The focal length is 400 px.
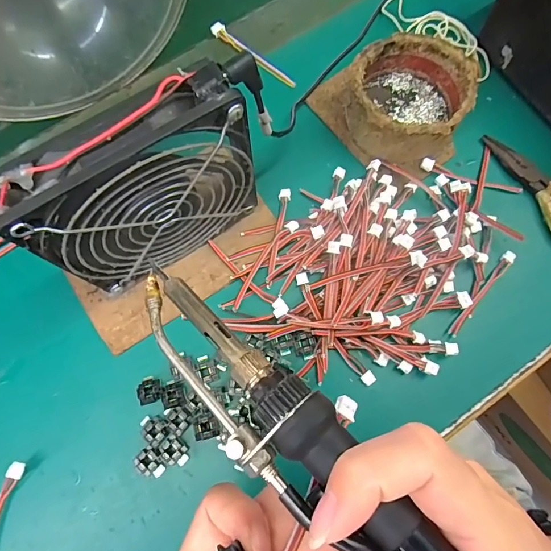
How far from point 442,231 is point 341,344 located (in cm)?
10.2

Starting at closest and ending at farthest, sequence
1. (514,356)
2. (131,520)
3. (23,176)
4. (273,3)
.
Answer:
1. (23,176)
2. (131,520)
3. (514,356)
4. (273,3)

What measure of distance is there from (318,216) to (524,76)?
0.192 metres

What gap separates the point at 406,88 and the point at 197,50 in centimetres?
17.2

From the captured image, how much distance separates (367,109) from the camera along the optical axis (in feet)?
0.887

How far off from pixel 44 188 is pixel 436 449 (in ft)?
0.575

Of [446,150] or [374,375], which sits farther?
[446,150]

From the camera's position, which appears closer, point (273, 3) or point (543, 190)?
point (543, 190)

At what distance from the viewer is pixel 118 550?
0.239 meters

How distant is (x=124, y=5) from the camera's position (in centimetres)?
28.9

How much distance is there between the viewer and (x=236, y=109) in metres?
0.183

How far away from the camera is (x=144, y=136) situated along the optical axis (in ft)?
0.573

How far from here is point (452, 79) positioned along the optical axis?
0.300 metres

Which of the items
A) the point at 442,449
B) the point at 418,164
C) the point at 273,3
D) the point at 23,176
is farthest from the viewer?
the point at 273,3

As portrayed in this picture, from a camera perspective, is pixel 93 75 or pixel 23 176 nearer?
pixel 23 176

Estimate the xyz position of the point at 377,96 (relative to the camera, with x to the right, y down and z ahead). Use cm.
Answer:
(8.0, -14.0, 31.7)

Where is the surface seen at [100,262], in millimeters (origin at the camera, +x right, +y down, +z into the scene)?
(-98, -7, 226)

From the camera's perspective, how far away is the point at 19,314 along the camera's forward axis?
0.917 feet

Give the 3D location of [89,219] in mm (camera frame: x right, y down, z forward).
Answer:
(-86, -26, 189)

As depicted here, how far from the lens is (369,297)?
0.858ft

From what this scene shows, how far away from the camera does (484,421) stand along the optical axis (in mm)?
904

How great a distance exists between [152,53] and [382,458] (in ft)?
1.070

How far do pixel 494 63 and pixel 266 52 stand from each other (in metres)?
0.181
